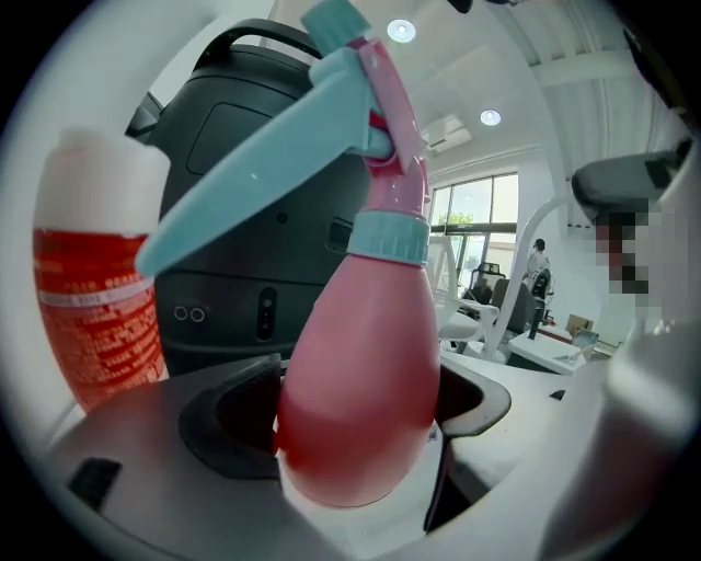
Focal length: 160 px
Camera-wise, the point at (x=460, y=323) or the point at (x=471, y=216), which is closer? point at (x=460, y=323)
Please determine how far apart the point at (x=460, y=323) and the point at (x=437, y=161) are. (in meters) 6.420
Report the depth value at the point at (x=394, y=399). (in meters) 0.063
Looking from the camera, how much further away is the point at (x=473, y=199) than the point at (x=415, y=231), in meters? 4.414
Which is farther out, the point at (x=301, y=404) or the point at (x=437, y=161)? point at (x=437, y=161)
